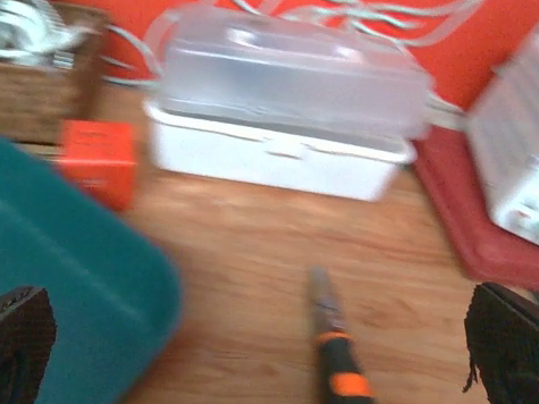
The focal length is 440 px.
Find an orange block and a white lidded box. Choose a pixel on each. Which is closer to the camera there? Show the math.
Orange block: at (98, 161), depth ≈ 35.6 cm
White lidded box: at (293, 110), depth ≈ 41.1 cm
Compare the depths: 35.6 < 41.1
Answer: orange block
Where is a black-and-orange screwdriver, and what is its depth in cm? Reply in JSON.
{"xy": [344, 377], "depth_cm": 28.6}
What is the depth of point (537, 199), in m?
0.396
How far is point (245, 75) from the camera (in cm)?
39.5
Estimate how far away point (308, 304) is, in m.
0.363
